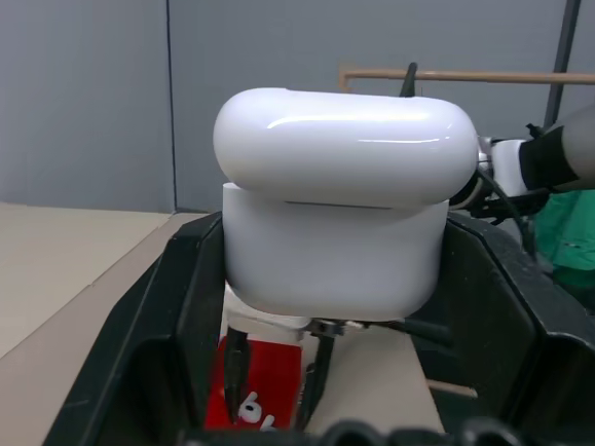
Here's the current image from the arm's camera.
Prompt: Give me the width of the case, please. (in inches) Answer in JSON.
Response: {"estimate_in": 1.9}

